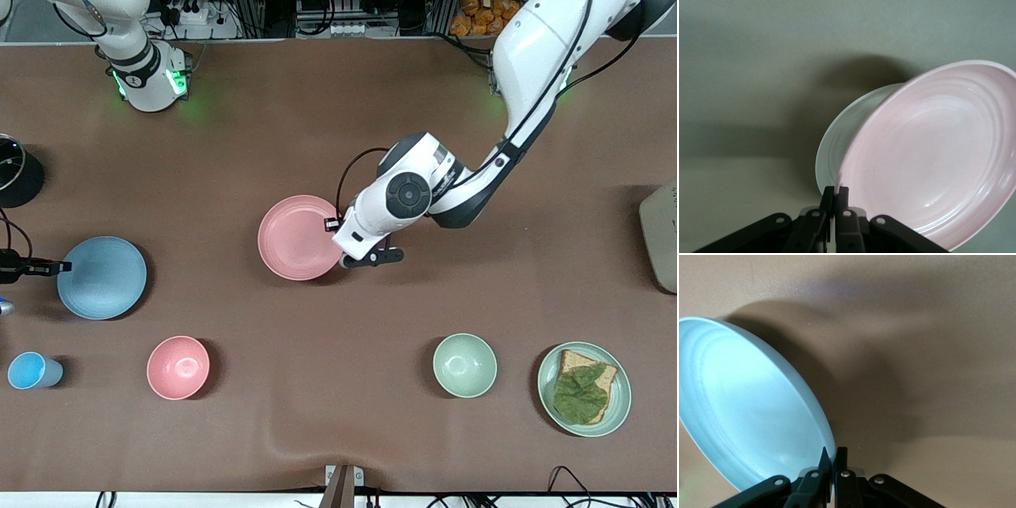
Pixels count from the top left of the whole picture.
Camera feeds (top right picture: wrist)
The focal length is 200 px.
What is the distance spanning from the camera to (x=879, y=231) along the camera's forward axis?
0.104 m

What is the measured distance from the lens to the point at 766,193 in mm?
248

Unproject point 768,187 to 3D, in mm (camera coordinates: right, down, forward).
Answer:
(-98, 71, 245)

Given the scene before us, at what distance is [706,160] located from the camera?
0.213 metres

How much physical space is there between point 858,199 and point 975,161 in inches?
5.08

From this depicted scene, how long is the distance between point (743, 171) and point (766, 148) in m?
0.040

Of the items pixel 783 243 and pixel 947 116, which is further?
pixel 947 116

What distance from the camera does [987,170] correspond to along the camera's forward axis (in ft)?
0.704

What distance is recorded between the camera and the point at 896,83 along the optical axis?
0.217 m

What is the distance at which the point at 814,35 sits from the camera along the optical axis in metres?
0.186

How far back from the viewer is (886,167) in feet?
0.622

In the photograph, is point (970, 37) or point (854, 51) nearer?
point (854, 51)

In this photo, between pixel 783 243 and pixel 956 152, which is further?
pixel 956 152

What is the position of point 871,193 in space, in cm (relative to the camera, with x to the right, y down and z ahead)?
(2.1, 6.1, 19.1)

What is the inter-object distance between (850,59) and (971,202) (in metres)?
0.203

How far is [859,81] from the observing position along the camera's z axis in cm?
21.5

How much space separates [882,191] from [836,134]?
72 mm
